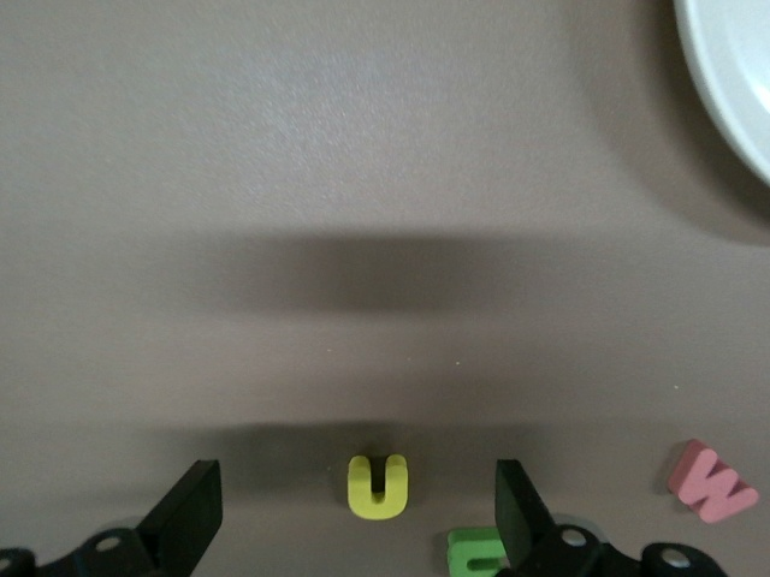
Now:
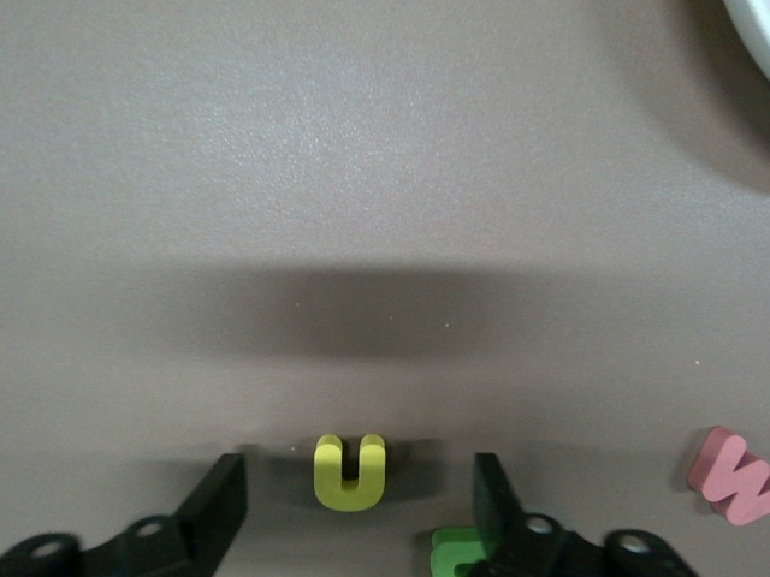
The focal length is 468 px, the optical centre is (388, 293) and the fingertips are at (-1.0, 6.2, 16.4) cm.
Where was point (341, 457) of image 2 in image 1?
[370, 474]
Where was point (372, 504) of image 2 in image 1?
[398, 512]
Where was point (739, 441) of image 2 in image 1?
[711, 453]
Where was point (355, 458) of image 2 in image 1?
[382, 474]
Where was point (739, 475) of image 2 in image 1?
[711, 481]
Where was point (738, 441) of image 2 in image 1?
[710, 453]
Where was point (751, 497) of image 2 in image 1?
[721, 499]
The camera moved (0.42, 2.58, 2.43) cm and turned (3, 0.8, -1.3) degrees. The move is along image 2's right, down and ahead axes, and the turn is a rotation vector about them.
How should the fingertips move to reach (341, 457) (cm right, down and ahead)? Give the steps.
Same point in image 1: (370, 474)
Lens distortion: small
Corrected for the turn = (370, 474) rotated by (-3, -0.8, 1.3) degrees = (359, 502)
Shift in y = 502 − 457 = 45 px
Pixels from centre = 502 − 293 = 209 px
Depth = (focal length × move down − pixels from centre × move ahead) ÷ shift = (468 × 2.58 − 209 × 2.43) ÷ 45 = (1207.44 − 507.87) ÷ 45 = 699.57 ÷ 45 = 15.5 cm
Right of the camera = (x − centre x) × depth ÷ focal length = (341 − 388) × 15.5 ÷ 468 = -1.6 cm
Down from the camera = (y − centre y) × depth ÷ focal length = (457 − 293) × 15.5 ÷ 468 = 5.4 cm
From the fingertips = (right, down, depth) − fingertips = (-1.6, 5.4, 15.5) − (-1.0, 6.2, 16.4) = (-0.6, -0.8, -0.9) cm
Between the fingers? yes
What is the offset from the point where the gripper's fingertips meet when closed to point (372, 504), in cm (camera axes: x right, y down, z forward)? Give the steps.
Same point in image 1: (398, 512)
Lens distortion: small
Corrected for the turn = (398, 512) rotated by (-3, -0.8, 1.3) degrees = (386, 543)
Shift in y = 543 − 504 = 39 px
Pixels from centre = 543 − 293 = 250 px
Depth = (focal length × move down − pixels from centre × move ahead) ÷ shift = (468 × 2.58 − 250 × 2.43) ÷ 39 = (1207.44 − 607.5) ÷ 39 = 599.94 ÷ 39 = 15.4 cm
Right of the camera = (x − centre x) × depth ÷ focal length = (372 − 388) × 15.4 ÷ 468 = -0.5 cm
Down from the camera = (y − centre y) × depth ÷ focal length = (504 − 293) × 15.4 ÷ 468 = 6.9 cm
From the fingertips = (right, down, depth) − fingertips = (-0.5, 6.9, 15.4) − (-1.0, 6.2, 16.4) = (0.5, 0.7, -1.0) cm
Between the fingers? yes
